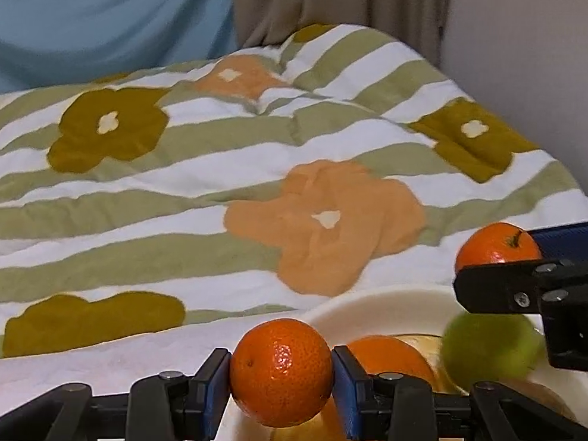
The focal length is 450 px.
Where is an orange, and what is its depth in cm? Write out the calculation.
Location: (281, 366)
Opposite edges: (277, 319), (284, 426)
Apparent span = √((284 - 277)² + (426 - 319)²) = 107 px
Actual span ≈ 3.4 cm
Distance = focal length × actual span / apparent span = 450 × 3.4 / 107 = 14.3 cm
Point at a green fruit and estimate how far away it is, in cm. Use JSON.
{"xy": [482, 348], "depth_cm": 20.2}
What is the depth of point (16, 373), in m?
0.257
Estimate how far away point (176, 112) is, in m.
0.749
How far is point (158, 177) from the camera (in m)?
0.691
